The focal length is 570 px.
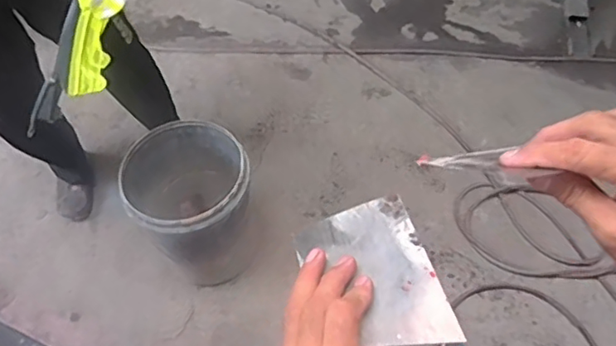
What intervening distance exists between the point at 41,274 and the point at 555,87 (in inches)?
63.48

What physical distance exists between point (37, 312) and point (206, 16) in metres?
1.171

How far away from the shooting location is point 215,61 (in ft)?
6.459

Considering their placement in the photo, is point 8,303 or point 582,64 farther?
point 582,64

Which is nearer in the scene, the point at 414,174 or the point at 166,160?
the point at 166,160

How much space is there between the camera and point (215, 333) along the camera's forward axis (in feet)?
4.798

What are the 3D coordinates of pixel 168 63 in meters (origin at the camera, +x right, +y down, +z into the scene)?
(-0.479, -0.378, 1.971)

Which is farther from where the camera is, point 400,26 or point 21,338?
point 400,26

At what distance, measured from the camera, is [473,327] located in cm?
138.5

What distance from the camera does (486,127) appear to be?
1735 millimetres

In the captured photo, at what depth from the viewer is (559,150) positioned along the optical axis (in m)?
0.383

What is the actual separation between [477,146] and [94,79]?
3.848ft

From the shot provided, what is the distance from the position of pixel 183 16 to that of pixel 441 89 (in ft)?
3.200

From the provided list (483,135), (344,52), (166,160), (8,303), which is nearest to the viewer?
(166,160)

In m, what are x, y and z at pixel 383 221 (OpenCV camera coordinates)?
(0.062, 0.040, 0.475)

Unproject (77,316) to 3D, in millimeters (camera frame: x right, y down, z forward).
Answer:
(-618, 386, 1521)

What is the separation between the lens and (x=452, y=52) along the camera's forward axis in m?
1.951

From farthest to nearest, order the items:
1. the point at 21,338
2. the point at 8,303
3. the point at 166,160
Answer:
the point at 8,303 → the point at 166,160 → the point at 21,338

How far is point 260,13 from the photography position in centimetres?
209.8

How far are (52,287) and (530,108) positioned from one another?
1482 mm

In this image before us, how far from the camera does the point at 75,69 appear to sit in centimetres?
90.2

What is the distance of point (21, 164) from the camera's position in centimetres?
174.0

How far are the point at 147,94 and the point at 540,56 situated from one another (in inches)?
49.33
